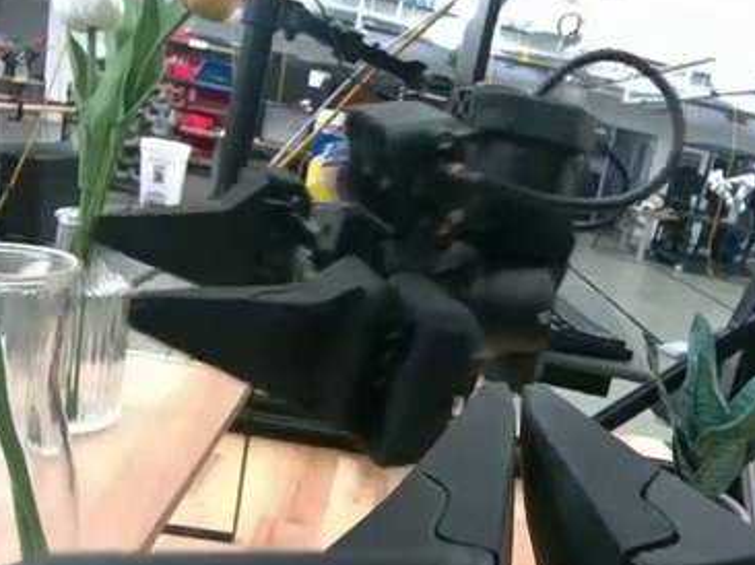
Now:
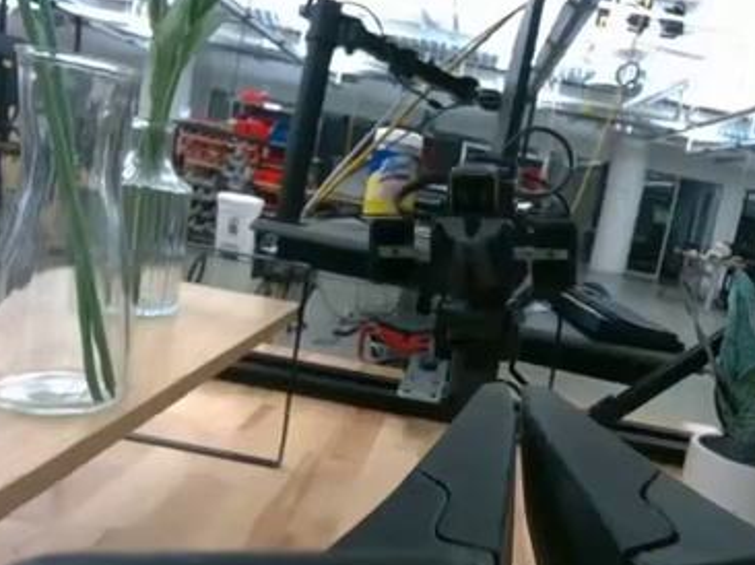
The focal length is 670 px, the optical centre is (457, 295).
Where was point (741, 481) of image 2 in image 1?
hidden
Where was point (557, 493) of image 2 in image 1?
on the gripper
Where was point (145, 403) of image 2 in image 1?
out of view
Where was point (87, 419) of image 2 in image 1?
out of view
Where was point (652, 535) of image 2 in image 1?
on the gripper
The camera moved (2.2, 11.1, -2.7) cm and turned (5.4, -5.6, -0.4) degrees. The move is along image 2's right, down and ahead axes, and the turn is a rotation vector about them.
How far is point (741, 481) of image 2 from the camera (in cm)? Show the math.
Match in image 1: hidden, so can't triangulate
Depth ≈ 58.8 cm
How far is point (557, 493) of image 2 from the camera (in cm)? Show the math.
Match in image 1: it moves with the camera, so can't triangulate
Depth ≈ 8.0 cm
